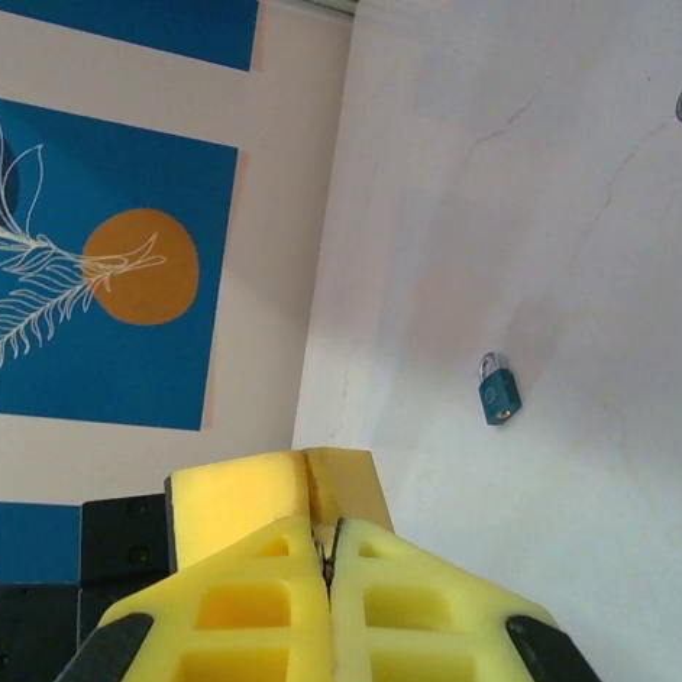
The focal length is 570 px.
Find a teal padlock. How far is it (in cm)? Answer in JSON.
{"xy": [497, 391], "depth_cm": 32.4}
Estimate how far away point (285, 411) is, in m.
0.857
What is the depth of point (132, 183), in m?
0.778
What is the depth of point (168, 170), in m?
0.786
